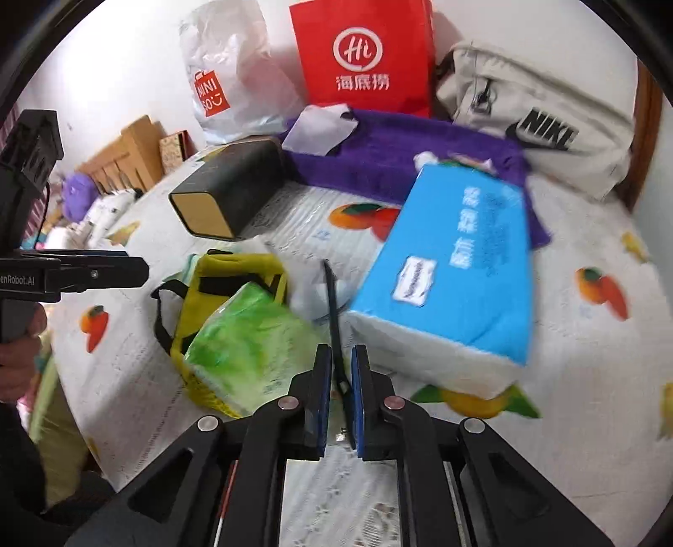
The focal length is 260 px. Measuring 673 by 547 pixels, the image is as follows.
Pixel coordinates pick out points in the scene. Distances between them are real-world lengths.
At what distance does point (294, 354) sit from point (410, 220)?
9.9 centimetres

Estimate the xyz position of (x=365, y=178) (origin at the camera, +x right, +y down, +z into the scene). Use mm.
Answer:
(24, -109, 248)

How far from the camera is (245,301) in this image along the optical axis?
0.411ft

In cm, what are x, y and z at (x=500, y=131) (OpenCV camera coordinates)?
(23.8, -23.3, 28.3)

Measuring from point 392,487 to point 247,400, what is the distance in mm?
90

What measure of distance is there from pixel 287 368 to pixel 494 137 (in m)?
0.400

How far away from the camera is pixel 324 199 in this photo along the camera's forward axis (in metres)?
0.269

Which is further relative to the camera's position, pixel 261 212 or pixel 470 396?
pixel 261 212

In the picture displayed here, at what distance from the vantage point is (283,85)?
37.8 centimetres

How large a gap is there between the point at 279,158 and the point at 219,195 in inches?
4.01

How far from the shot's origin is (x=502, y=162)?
0.256 m

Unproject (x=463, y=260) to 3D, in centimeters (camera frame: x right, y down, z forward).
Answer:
(6.1, -1.3, 12.0)

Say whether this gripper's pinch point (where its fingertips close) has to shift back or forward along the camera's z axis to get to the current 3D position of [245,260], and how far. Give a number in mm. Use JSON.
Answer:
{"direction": "forward", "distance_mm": 29}

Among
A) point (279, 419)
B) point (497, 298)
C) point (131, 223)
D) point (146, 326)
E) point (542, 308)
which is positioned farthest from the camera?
point (131, 223)

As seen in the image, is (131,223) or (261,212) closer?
(261,212)

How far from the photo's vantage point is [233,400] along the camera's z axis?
0.106m

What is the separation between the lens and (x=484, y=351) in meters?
0.095

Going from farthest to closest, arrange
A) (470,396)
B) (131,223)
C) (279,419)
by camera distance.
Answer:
(131,223) → (470,396) → (279,419)

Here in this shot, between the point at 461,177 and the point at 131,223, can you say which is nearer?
the point at 461,177

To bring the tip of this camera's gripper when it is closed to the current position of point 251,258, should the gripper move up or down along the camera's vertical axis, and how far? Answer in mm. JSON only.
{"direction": "up", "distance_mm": 54}

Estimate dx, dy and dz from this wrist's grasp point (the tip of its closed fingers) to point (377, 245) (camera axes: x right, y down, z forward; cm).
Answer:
(2.9, -7.1, 8.9)

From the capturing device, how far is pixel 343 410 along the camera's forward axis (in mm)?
116

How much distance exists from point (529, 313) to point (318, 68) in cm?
49.1

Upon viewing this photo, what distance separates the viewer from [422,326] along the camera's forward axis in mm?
104

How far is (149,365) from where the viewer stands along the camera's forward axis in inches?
6.42

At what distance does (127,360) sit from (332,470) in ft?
0.648

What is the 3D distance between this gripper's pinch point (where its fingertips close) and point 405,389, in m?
0.045
